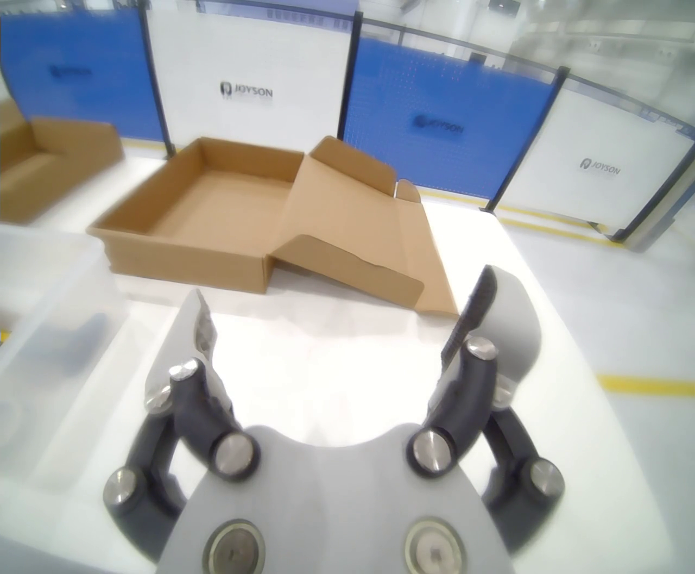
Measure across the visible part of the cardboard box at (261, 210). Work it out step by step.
Physical span ≈ 49.1 cm
Edges: (131, 195), (430, 231)
Apparent span = √((430 − 131)² + (231 − 195)²) = 301 px
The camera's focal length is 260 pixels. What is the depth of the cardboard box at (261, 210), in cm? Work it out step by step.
Depth = focal length × physical span ÷ apparent span = 260 × 49.1 ÷ 301 = 42.4 cm
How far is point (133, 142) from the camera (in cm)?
230.9
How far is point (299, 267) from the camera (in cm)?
38.3
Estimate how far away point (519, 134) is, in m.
2.04
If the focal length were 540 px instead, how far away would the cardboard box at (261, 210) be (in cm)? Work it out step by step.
Depth = focal length × physical span ÷ apparent span = 540 × 49.1 ÷ 301 = 88.1 cm
